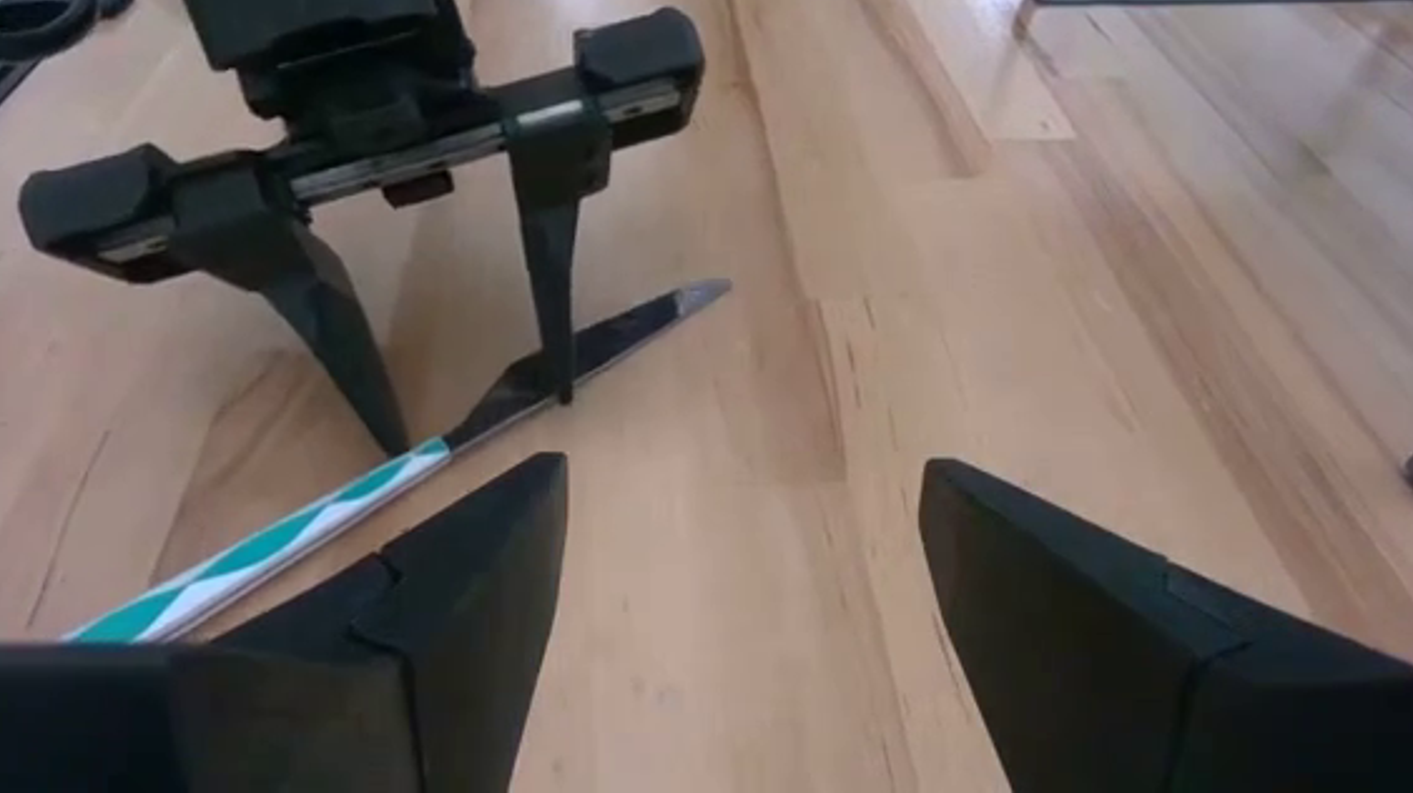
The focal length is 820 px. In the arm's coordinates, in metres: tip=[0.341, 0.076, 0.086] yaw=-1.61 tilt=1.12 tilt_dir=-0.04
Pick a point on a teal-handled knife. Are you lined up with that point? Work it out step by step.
Teal-handled knife: pixel (207, 588)
Going straight down, the gripper lands at: (730, 744)
Gap right in the picture ≈ -0.130 m
Gap up in the picture ≈ 0.034 m
Picture right, in the arm's axes = (cos(yaw), sin(yaw)) = (cos(-1.61), sin(-1.61)) = (-0.039, -0.999)
Picture up, in the arm's axes = (-sin(yaw), cos(yaw)) = (0.999, -0.039)
Move = gap right · picture right + gap up · picture up = -0.130 · (-0.039, -0.999) + 0.034 · (0.999, -0.039) = (0.039, 0.129) m
Goal = tip + move = (0.341, 0.076) + (0.039, 0.129) = (0.380, 0.205) m
Length of the move = √(0.039² + 0.129²) = 0.135 m
Lined up (within 0.02 m)? 0.135 ≥ 0.02, so no
